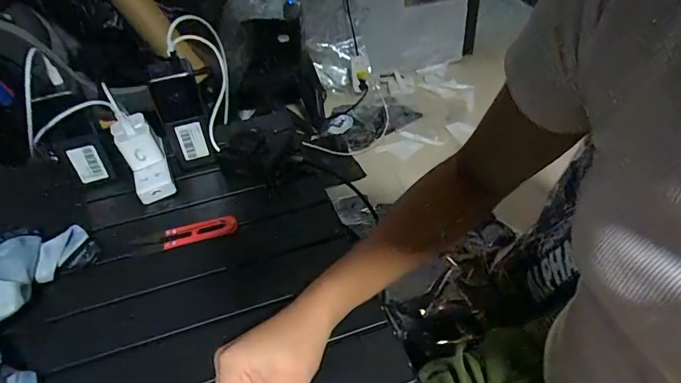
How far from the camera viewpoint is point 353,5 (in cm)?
136.6

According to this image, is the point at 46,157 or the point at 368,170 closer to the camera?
the point at 46,157

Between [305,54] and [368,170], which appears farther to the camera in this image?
[305,54]

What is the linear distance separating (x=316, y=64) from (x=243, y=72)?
38.2 centimetres

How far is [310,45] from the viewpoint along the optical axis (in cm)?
140.8

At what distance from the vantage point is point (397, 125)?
1.355 m

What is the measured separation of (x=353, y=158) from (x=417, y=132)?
0.242 meters

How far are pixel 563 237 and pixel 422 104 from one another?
0.954 metres

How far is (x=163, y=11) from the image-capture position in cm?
101.7

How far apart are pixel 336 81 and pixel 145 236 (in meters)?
1.163

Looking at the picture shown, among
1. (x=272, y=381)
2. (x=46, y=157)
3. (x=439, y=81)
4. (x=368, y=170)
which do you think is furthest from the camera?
(x=439, y=81)

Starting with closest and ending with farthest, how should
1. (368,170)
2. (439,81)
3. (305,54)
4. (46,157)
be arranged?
(46,157)
(368,170)
(305,54)
(439,81)

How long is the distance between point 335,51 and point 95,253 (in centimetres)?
120.7

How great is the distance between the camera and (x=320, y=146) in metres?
1.283

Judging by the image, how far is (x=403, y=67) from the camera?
1.609 m

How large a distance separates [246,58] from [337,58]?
464 millimetres

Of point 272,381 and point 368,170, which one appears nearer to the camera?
point 272,381

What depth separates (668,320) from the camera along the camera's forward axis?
0.206 metres

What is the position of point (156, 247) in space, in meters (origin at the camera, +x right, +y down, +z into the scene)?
(-0.197, 0.060, 0.462)

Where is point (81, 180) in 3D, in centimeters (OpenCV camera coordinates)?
(-33.2, -1.4, 55.0)

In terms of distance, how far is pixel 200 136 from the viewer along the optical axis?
54.7cm

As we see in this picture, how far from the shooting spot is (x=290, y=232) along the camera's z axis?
491 millimetres

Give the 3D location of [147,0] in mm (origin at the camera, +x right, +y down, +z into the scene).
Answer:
(-417, -411, 929)
